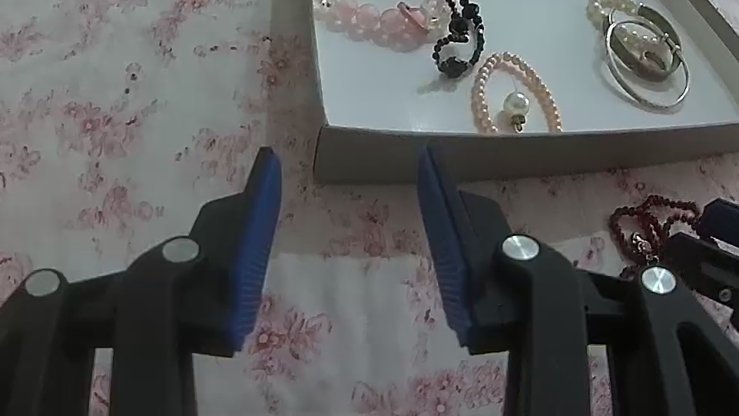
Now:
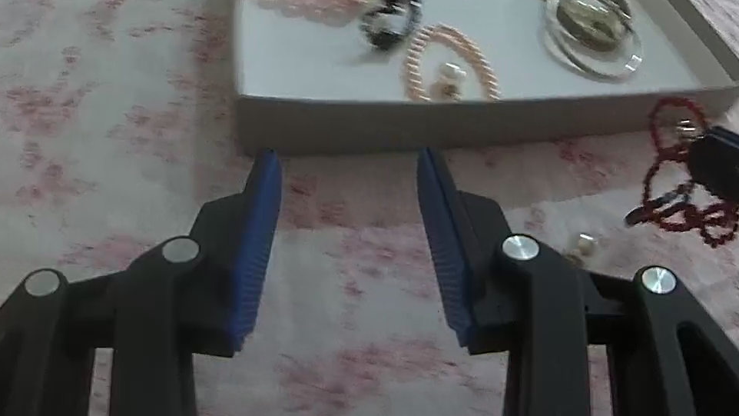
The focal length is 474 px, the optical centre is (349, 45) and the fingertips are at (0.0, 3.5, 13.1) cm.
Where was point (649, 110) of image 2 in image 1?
[699, 141]
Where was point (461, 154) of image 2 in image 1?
[526, 184]
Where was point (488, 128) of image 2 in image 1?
[552, 159]
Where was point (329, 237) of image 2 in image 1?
[403, 265]
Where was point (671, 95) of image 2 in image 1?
[718, 127]
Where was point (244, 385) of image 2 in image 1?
[318, 412]
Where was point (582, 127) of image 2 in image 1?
[638, 158]
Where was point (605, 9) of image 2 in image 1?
[656, 39]
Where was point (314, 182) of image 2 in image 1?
[387, 210]
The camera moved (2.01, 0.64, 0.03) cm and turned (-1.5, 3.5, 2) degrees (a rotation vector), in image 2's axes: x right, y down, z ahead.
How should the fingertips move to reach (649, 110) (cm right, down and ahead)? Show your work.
In image 1: (699, 141)
Lens distortion: too large to triangulate
Depth by eye ~ 21.3 cm
Right of the camera ~ 15.9 cm
Down from the camera ~ 3.4 cm
Offset = (right, down, depth) - fingertips = (15.9, 3.4, 21.3) - (0.0, 3.5, 13.1) = (15.9, -0.1, 8.2) cm
Is that point where the fingertips would close? no
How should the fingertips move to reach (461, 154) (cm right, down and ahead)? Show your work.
In image 1: (526, 184)
Lens distortion: too large to triangulate
Depth by eye ~ 19.9 cm
Right of the camera ~ 4.9 cm
Down from the camera ~ 4.8 cm
Offset = (right, down, depth) - fingertips = (4.9, 4.8, 19.9) - (0.0, 3.5, 13.1) = (4.9, 1.3, 6.8) cm
Is that point where the fingertips would close? no
